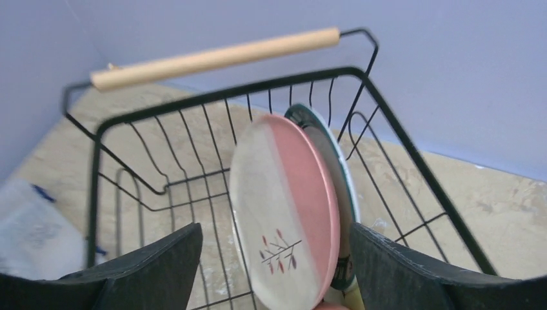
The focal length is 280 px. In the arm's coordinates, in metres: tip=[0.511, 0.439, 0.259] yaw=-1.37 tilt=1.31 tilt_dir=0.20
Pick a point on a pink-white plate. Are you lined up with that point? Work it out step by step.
Pink-white plate: pixel (282, 188)
Going straight down, the gripper lands at: (275, 285)
Offset right in the picture ≈ 0.007 m
Offset up in the picture ≈ 0.086 m
Picture right, in the arm's axes = (cos(yaw), sin(yaw)) = (cos(-1.37), sin(-1.37)) = (0.199, -0.980)
Picture up, in the arm's axes = (-sin(yaw), cos(yaw)) = (0.980, 0.199)
Move = offset right × picture right + offset up × picture up = 0.007 × (0.199, -0.980) + 0.086 × (0.980, 0.199) = (0.086, 0.010) m
New position = tip + move = (0.511, 0.439) + (0.086, 0.010) = (0.597, 0.449) m
Length of the move = √(0.086² + 0.010²) = 0.087 m
Lined up (within 0.02 m)? 0.087 ≥ 0.02, so no
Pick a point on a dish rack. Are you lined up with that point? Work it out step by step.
Dish rack: pixel (168, 185)
Going straight down, the gripper lands at: (275, 285)
Offset right in the picture ≈ -0.160 m
Offset up in the picture ≈ 0.146 m
Picture right, in the arm's axes = (cos(yaw), sin(yaw)) = (cos(-1.37), sin(-1.37)) = (0.199, -0.980)
Picture up, in the arm's axes = (-sin(yaw), cos(yaw)) = (0.980, 0.199)
Move = offset right × picture right + offset up × picture up = -0.160 × (0.199, -0.980) + 0.146 × (0.980, 0.199) = (0.111, 0.186) m
New position = tip + move = (0.511, 0.439) + (0.111, 0.186) = (0.622, 0.625) m
Length of the move = √(0.111² + 0.186²) = 0.217 m
Lined up (within 0.02 m)? 0.217 ≥ 0.02, so no
